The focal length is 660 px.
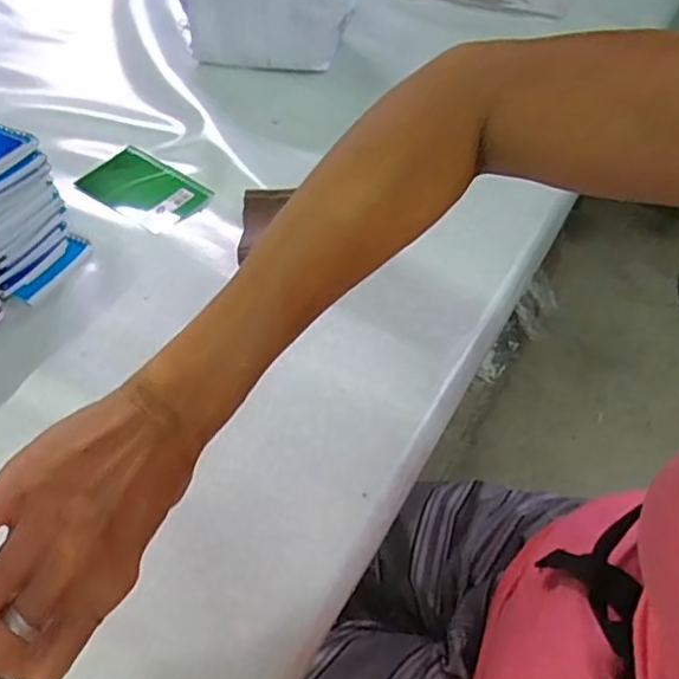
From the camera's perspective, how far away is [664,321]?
5.731ft

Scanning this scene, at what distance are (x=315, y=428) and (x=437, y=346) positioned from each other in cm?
12.4

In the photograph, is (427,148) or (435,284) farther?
(435,284)

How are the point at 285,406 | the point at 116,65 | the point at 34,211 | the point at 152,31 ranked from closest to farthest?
1. the point at 285,406
2. the point at 34,211
3. the point at 116,65
4. the point at 152,31

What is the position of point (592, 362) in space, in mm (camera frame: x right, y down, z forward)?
(604, 54, 1585)

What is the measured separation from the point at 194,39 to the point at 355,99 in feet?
0.717

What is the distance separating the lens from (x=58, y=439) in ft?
0.913

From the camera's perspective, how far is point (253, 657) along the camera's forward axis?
0.384 m

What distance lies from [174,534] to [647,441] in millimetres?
1324

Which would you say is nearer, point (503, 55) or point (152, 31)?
point (503, 55)

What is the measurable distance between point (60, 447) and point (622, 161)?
0.268m

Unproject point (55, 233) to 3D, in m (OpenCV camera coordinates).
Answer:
(-0.262, -0.098, 0.599)

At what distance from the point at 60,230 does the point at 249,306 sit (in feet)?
1.200

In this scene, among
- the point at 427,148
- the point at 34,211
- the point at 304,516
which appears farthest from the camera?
the point at 34,211

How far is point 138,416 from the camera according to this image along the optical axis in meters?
0.293

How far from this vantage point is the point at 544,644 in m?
0.403

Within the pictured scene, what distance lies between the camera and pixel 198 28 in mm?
811

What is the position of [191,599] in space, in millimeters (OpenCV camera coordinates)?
(-90, 158, 401)

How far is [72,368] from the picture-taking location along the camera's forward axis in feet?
1.749

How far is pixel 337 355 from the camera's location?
1.703ft

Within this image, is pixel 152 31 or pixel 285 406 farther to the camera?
pixel 152 31

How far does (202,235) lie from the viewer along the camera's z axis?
0.607m
